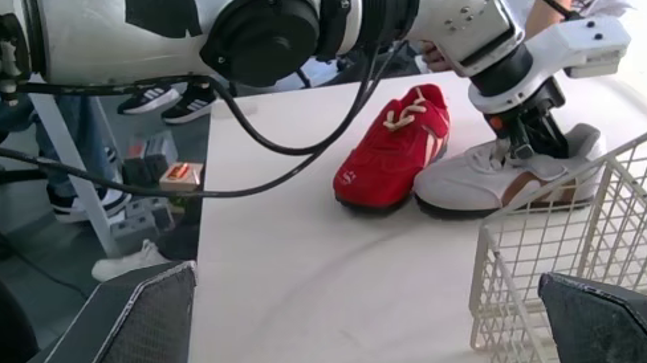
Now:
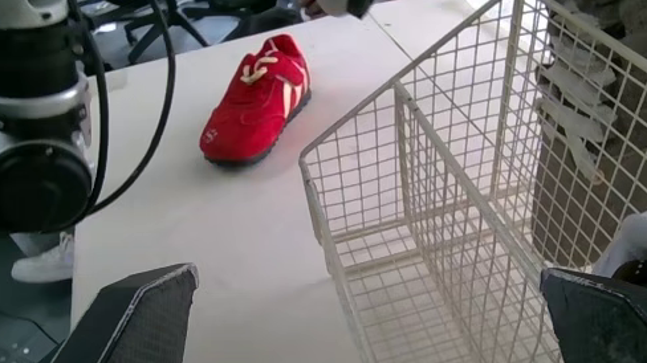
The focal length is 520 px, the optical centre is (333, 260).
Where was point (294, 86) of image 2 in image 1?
[437, 139]
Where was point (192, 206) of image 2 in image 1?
[319, 248]
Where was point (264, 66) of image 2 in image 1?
[412, 115]
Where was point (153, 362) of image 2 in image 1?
on the gripper
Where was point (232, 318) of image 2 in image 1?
out of view
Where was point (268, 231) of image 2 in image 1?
[401, 288]
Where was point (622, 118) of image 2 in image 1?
out of view
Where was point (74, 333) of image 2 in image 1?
on the gripper
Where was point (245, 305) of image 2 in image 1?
out of view
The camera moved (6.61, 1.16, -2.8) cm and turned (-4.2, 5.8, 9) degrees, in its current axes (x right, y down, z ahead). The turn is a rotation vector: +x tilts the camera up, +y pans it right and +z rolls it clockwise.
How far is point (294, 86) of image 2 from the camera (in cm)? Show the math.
In image 1: (437, 139)
Lens distortion: small
Without the rotation = (437, 139) rotated by (4.2, -5.8, -9) degrees = (362, 89)
Disparity in x = 362 - 294 = 68 px
Pixels from centre = 362 - 333 = 29 px
Depth = (focal length * move right - pixels from centre * move ahead) / disparity = (520 * 6.61 - 29 * (-2.8)) / 68 = (3437.2 - (-81.2)) / 68 = 3518.4 / 68 = 51.7 cm
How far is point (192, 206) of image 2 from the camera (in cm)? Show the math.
In image 1: (319, 248)
Lens distortion: small
Without the rotation = (319, 248) rotated by (4.2, -5.8, -9) degrees = (261, 216)
Disparity in x = 261 - 192 = 69 px
Pixels from centre = 261 - 333 = -72 px
Depth = (focal length * move right - pixels from centre * move ahead) / disparity = (520 * 6.61 - (-72) * (-2.8)) / 69 = (3437.2 - 201.6) / 69 = 3235.6 / 69 = 46.9 cm
